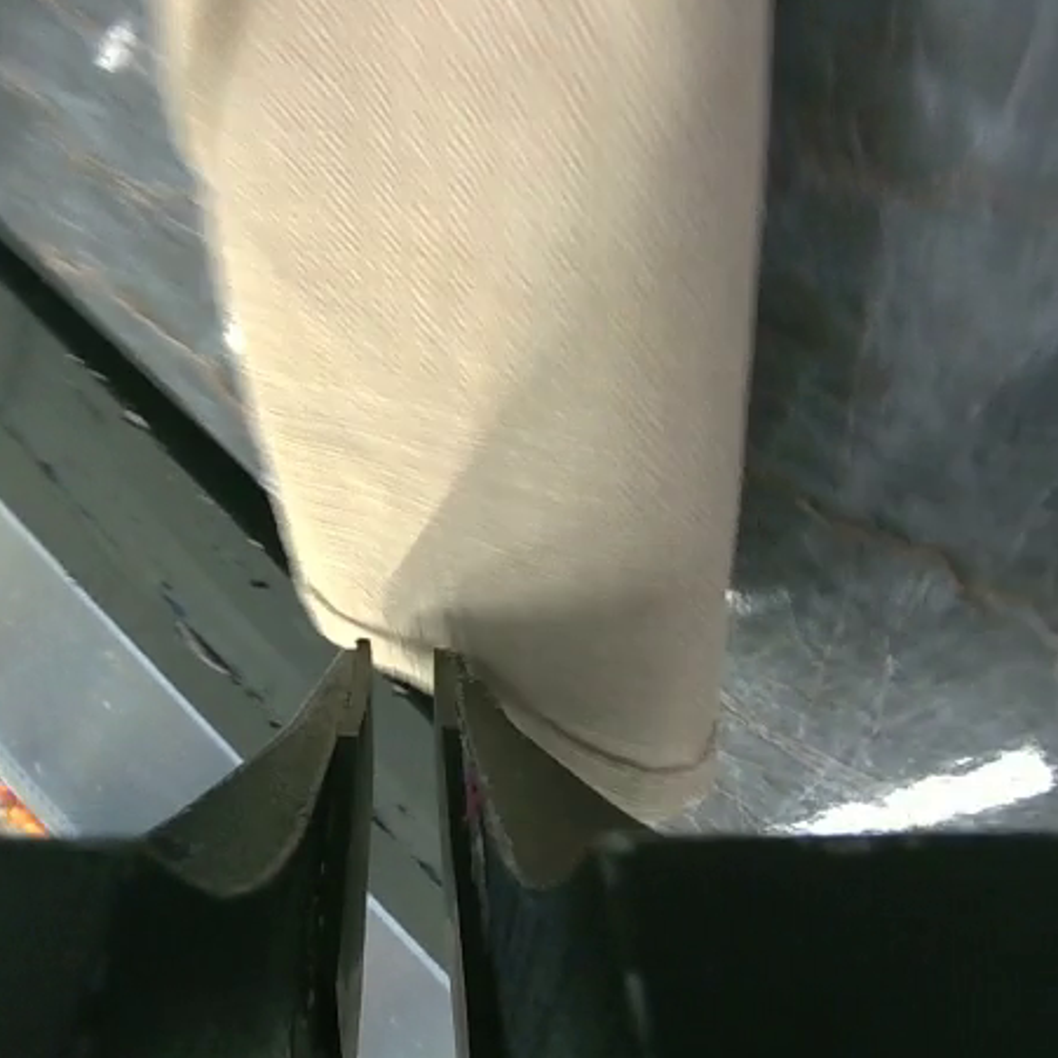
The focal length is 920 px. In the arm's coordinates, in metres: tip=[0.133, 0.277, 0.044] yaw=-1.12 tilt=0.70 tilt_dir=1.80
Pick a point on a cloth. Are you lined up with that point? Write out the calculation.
Cloth: at (484, 188)
Going straight down, the gripper lands at: (430, 646)
Offset right in the picture ≈ 0.004 m
Offset up in the picture ≈ 0.076 m
Picture right, in the arm's axes = (cos(yaw), sin(yaw)) = (cos(-1.12), sin(-1.12)) = (0.436, -0.900)
Picture up, in the arm's axes = (-sin(yaw), cos(yaw)) = (0.900, 0.436)
Move = offset right * picture right + offset up * picture up = 0.004 * (0.436, -0.900) + 0.076 * (0.900, 0.436) = (0.070, 0.030) m
Goal = tip + move = (0.133, 0.277) + (0.070, 0.030) = (0.203, 0.307) m
Distance to move = sqrt(0.070^2 + 0.030^2) = 0.076 m
Lined up (within 0.02 m)? 0.076 >= 0.02, so no
